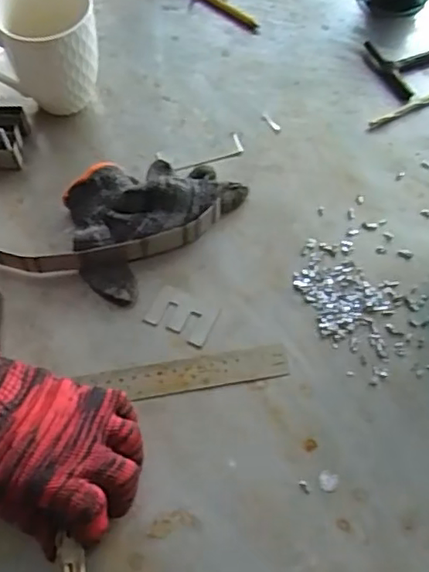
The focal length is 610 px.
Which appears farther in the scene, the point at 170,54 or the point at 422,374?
the point at 170,54

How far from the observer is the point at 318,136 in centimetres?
59.1

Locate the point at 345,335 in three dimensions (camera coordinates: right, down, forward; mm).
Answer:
(104, 40, 492)

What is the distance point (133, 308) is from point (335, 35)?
1.272ft

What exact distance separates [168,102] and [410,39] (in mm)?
279

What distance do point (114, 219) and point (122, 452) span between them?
19.6 centimetres

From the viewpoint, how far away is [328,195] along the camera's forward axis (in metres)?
0.56

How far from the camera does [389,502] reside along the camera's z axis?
1.430ft

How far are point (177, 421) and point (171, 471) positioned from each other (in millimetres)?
37

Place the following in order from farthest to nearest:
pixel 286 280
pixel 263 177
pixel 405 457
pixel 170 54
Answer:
pixel 170 54 → pixel 263 177 → pixel 286 280 → pixel 405 457

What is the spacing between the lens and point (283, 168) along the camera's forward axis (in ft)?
1.88

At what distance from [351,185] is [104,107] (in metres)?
0.25

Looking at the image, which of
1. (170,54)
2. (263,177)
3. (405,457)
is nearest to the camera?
(405,457)

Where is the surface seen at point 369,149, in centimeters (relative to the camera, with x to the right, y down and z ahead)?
(14.7, -13.0, 58.6)

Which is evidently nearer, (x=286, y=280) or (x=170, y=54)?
(x=286, y=280)

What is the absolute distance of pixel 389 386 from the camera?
475 mm

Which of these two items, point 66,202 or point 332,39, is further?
point 332,39

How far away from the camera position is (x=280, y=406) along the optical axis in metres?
0.46

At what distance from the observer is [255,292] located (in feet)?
1.65

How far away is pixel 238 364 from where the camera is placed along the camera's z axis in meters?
0.48

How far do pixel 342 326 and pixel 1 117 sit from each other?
14.21 inches

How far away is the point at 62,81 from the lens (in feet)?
1.78

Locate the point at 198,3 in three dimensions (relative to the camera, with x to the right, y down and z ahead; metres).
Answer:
(-0.018, -0.314, 0.671)
